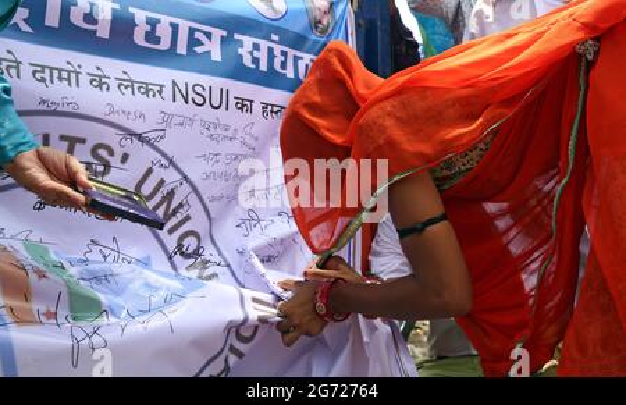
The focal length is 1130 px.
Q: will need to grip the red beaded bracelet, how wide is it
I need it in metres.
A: 0.06 metres.
